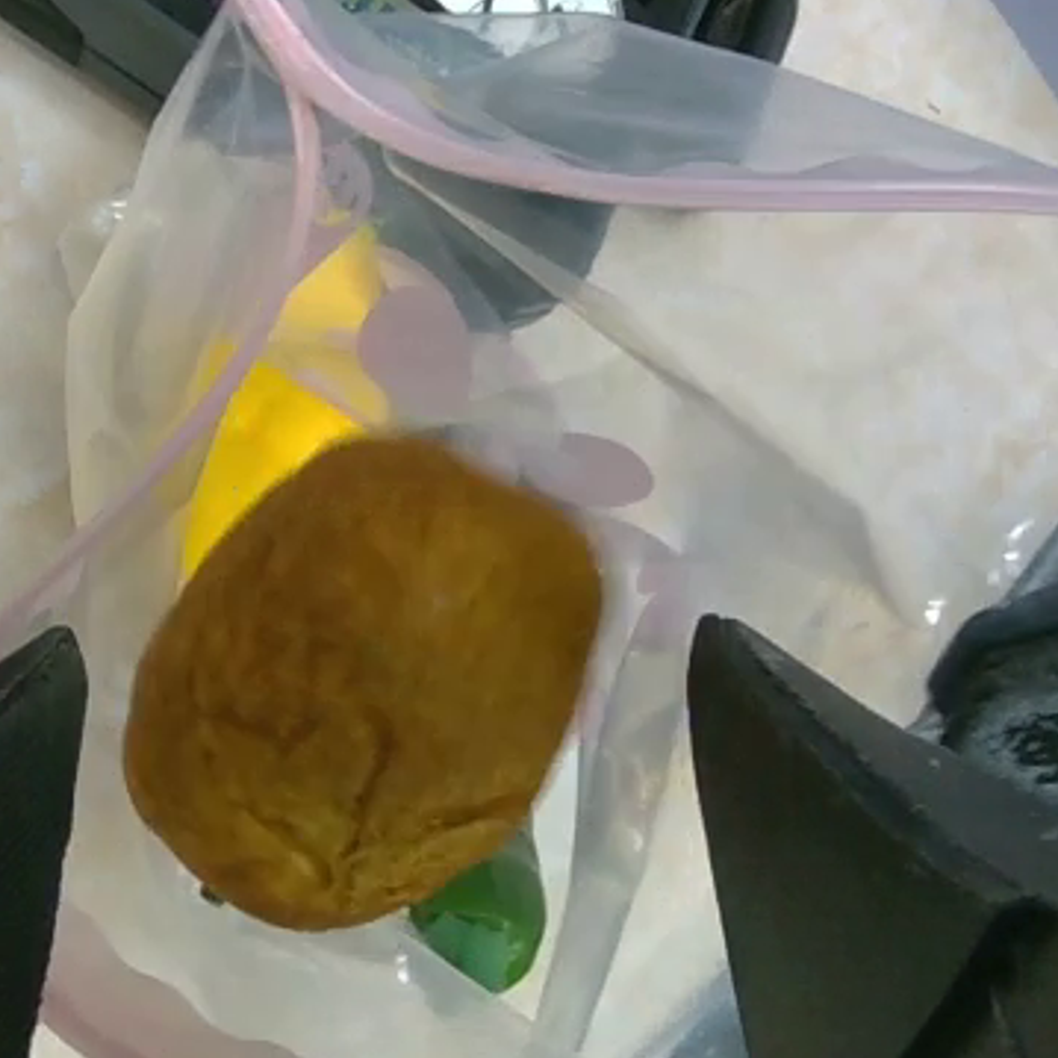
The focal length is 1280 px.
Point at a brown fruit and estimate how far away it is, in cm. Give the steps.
Location: (369, 649)
Opposite edges: (181, 595), (543, 781)
Span in the image = √((543 - 181)² + (781 - 595)²) = 407 px
True span ≈ 4.6 cm
Depth = focal length · true span / span in the image = 1280 · 4.6 / 407 = 14.5 cm
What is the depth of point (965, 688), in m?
0.126
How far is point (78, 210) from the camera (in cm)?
38.2
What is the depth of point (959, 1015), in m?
0.079
